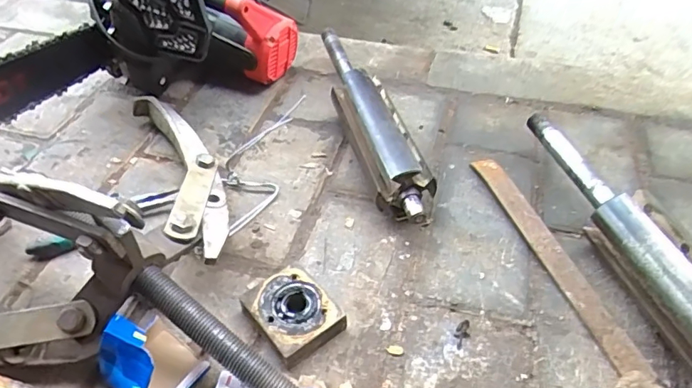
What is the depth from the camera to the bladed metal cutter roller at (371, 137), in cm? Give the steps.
Opposite edges: (333, 31), (416, 223)
True size across the line of sight ≈ 27.3 cm
Size in the image = sqrt((416 - 333)^2 + (223 - 31)^2) = 209 px
Focal length ≈ 510 px
Distance = focal length * true size / size in the image = 510 * 27.3 / 209 = 66.6 cm
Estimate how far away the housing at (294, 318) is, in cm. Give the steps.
Opposite edges: (268, 276), (321, 346)
True size across the line of sight ≈ 8.2 cm
Size in the image = sqrt((321 - 268)^2 + (346 - 276)^2) = 88 px
Distance = focal length * true size / size in the image = 510 * 8.2 / 88 = 47.5 cm
